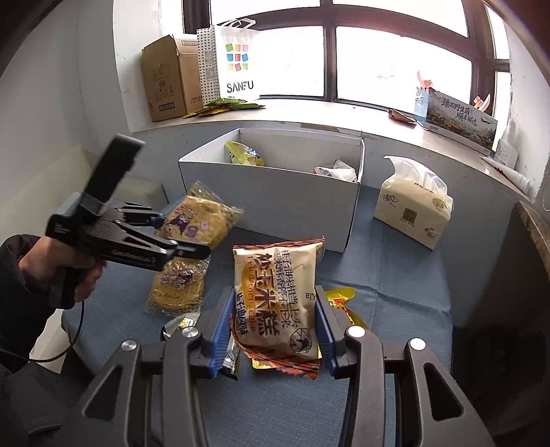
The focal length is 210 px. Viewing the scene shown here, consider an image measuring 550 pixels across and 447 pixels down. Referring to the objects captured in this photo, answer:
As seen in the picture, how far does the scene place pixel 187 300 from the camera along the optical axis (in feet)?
0.800

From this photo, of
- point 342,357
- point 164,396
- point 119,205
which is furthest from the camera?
point 119,205

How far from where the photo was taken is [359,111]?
0.614 meters

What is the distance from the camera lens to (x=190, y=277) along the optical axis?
269mm

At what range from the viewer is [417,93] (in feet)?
1.804

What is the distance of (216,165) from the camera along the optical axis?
0.972 ft

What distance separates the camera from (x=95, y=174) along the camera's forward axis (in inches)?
4.65

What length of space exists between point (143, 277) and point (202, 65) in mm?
854

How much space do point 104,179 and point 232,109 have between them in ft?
2.233

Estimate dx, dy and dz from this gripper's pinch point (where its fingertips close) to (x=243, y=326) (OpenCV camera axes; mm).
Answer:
(-15, 9, -28)

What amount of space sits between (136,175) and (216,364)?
111.6 cm

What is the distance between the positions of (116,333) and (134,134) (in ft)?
2.776

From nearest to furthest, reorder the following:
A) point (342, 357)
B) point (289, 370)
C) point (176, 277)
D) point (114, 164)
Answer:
point (342, 357), point (289, 370), point (114, 164), point (176, 277)

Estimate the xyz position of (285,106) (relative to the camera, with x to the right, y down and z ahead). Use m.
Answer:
(0.053, -0.474, 0.658)

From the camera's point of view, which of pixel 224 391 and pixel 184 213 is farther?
pixel 184 213

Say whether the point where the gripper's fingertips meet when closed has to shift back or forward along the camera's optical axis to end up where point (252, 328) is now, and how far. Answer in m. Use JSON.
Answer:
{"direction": "back", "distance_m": 0.030}

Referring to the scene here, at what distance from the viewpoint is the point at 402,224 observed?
32.3cm

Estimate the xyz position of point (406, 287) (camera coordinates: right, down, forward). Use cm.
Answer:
(19.4, 7.1, 25.2)

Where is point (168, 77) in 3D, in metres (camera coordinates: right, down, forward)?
(-0.416, -0.652, 0.601)

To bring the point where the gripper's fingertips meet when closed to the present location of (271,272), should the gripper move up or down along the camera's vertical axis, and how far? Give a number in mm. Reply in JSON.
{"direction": "up", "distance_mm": 19}

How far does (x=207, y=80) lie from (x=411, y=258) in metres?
0.932

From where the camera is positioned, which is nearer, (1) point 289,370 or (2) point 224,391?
(1) point 289,370

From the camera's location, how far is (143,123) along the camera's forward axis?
74.5 cm

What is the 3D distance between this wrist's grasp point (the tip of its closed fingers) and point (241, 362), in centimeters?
12.8

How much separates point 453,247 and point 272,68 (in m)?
1.093

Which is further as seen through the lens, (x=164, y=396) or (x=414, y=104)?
(x=414, y=104)

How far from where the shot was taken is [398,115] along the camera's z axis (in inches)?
20.51
